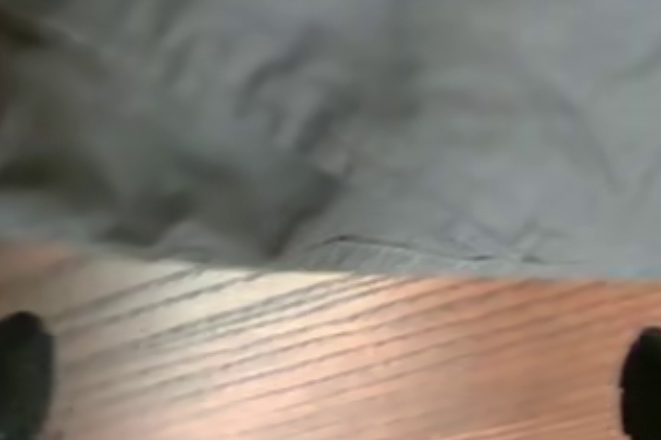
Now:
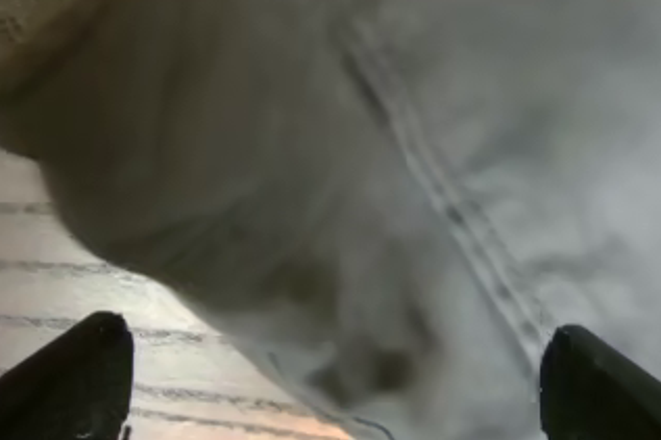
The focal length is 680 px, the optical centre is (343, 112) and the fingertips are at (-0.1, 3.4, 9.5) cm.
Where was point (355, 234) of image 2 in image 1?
[97, 127]
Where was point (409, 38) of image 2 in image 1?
out of view
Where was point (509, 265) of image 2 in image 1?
[229, 91]
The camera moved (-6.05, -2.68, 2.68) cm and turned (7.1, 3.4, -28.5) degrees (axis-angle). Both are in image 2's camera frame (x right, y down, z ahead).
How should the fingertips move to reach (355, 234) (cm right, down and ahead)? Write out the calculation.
In image 1: (97, 127)
Lens distortion: small
Without the rotation = (97, 127) rotated by (-7.1, -3.4, 28.5) degrees = (55, 77)
Parallax in x = 55 − 355 = -300 px
Pixels from centre = 55 − 343 = -288 px
Depth = (focal length × move right − pixels from centre × move ahead) / parallax = (680 × (-6.05) − (-288) × 2.68) / (-300) = (-4114 − (-771.84)) / (-300) = -3342.16 / (-300) = 11.1 cm
Right of the camera = (x − centre x) × depth / focal length = (355 − 343) × 11.1 / 680 = 0.2 cm
Down from the camera = (y − centre y) × depth / focal length = (234 − 112) × 11.1 / 680 = 2.0 cm
Offset = (right, down, depth) − fingertips = (0.2, 2.0, 11.1) − (-0.1, 3.4, 9.5) = (0.3, -1.4, 1.6) cm
Is that point where the fingertips would close? no
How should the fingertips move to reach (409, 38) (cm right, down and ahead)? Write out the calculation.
In image 1: out of view, so can't triangulate
Depth ≈ 11.2 cm
Right of the camera = (x − centre x) × depth / focal length = (409 − 343) × 11.2 / 680 = 1.1 cm
Down from the camera = (y − centre y) × depth / focal length = (38 − 112) × 11.2 / 680 = -1.2 cm
Offset = (right, down, depth) − fingertips = (1.1, -1.2, 11.2) − (-0.1, 3.4, 9.5) = (1.2, -4.6, 1.7) cm
Is that point where the fingertips would close? no
